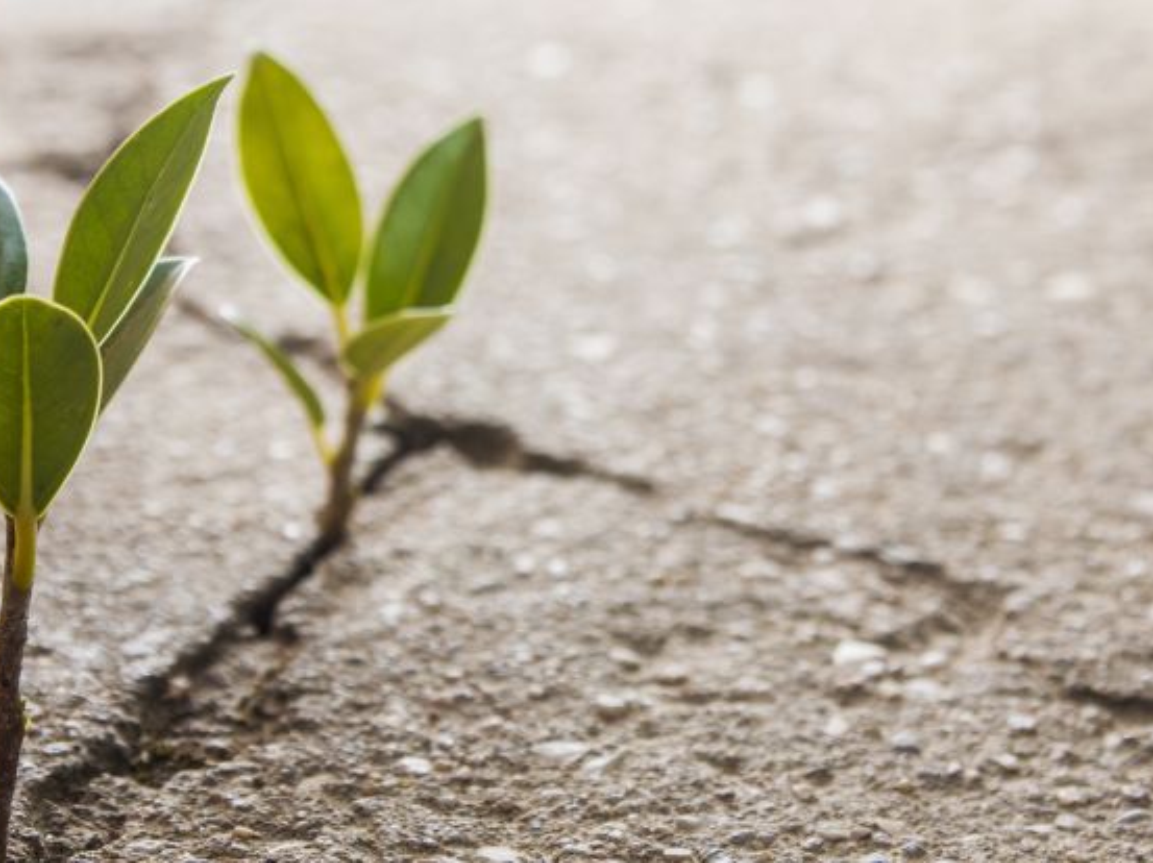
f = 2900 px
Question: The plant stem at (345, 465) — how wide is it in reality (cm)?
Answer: 0.5cm

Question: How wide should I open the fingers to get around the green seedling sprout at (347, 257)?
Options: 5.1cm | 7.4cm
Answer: 5.1cm

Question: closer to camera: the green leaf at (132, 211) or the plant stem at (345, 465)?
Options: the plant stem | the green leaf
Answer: the green leaf

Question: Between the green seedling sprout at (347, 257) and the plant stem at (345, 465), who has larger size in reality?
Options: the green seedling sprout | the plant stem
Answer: the green seedling sprout

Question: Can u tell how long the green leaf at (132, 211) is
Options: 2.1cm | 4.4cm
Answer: 4.4cm

